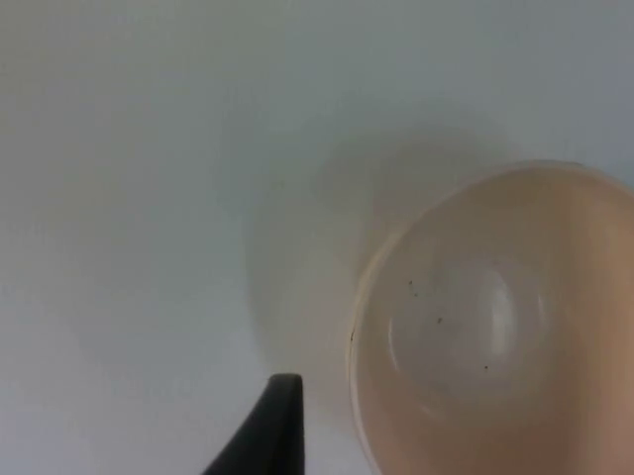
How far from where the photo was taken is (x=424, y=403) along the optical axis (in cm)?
28.6

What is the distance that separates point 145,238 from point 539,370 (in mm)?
196

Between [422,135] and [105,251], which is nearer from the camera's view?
[105,251]

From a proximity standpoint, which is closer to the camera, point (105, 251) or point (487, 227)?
point (105, 251)

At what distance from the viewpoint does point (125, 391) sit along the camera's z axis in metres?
0.250

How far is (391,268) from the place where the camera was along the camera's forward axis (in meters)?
0.278

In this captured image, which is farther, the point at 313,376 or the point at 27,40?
the point at 313,376

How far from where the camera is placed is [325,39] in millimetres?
264

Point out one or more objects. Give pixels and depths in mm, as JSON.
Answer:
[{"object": "bowl", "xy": [495, 328], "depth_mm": 293}]

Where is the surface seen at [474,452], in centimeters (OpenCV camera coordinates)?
(7.0, 9.4, 28.0)

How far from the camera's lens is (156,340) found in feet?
0.828

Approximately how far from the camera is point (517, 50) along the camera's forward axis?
287 millimetres

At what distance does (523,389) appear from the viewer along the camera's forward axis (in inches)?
11.72

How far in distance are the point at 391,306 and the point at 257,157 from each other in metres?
0.091

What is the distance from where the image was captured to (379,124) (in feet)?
0.893

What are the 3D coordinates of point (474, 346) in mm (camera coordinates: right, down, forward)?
(73, 47, 291)

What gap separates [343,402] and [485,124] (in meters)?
0.145

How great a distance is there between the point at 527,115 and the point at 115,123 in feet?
0.612
